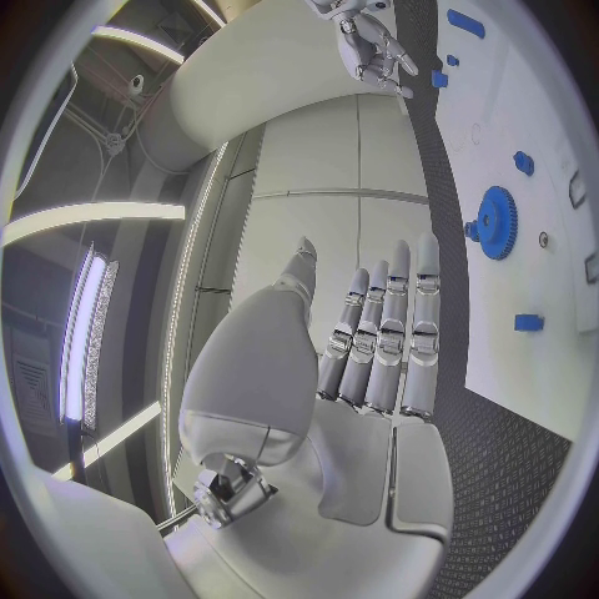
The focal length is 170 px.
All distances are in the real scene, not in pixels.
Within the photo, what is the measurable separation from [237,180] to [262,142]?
1.384 ft

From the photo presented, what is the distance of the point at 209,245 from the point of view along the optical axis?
1479 millimetres

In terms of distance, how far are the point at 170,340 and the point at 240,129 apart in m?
1.443

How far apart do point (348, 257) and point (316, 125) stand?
899 millimetres

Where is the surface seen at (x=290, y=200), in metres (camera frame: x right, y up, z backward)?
(-0.074, 0.551, -1.070)

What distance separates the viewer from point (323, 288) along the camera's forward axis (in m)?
0.958

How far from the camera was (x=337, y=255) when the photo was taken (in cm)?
94.2

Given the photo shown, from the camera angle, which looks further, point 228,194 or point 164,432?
point 228,194

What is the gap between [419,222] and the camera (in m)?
0.787

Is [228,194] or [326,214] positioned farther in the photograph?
[228,194]

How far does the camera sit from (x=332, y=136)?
0.973 meters

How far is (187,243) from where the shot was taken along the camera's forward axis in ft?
3.994

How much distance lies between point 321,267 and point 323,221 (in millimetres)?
234

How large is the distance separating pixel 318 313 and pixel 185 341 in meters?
1.210

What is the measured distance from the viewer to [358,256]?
901mm

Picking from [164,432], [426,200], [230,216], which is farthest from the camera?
[230,216]

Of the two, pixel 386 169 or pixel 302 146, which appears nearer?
pixel 386 169

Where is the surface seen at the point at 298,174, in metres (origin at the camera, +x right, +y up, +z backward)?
(-0.015, 0.711, -1.053)

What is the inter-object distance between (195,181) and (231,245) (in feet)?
2.216

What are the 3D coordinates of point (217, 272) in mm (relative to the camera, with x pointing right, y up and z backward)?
(-772, 215, -1451)

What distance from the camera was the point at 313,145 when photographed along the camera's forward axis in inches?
40.22

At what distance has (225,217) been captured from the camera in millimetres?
1467

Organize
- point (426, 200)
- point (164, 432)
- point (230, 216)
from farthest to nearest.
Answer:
point (230, 216), point (164, 432), point (426, 200)
